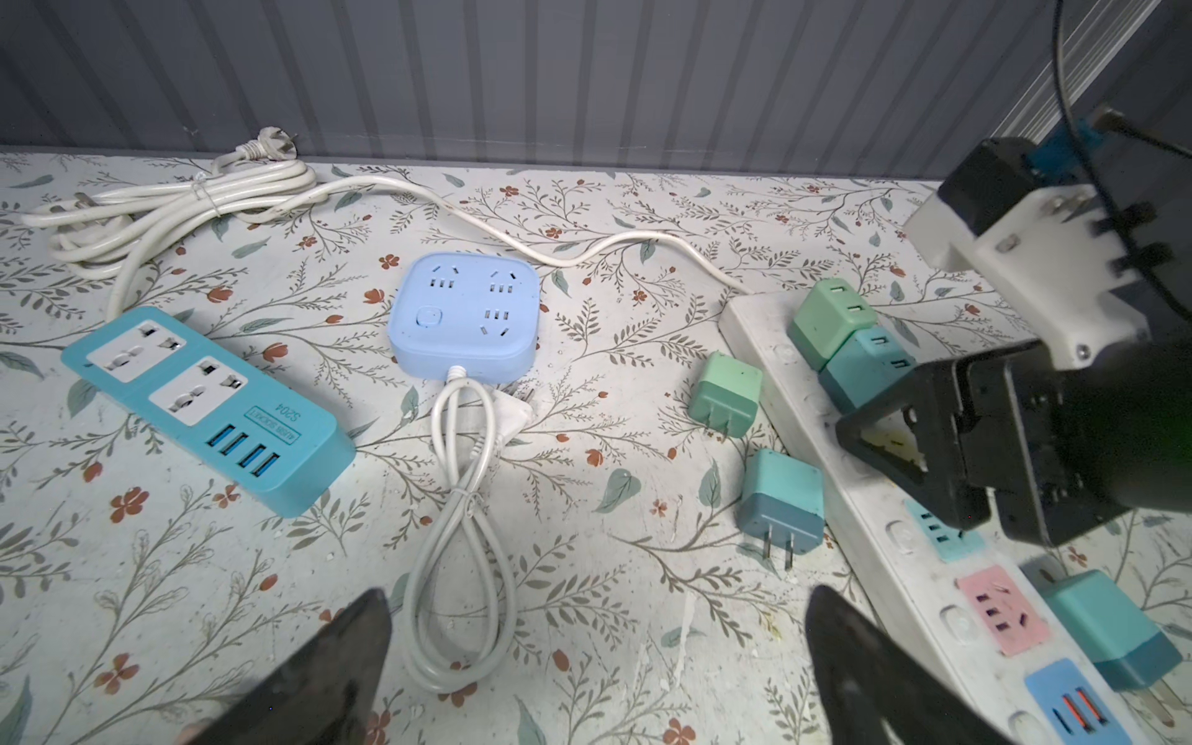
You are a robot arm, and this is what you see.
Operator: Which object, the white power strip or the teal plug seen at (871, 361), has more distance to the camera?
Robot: teal plug
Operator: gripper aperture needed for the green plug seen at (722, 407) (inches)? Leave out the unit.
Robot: 1.6
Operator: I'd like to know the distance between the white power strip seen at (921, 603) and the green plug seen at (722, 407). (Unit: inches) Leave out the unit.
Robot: 5.4
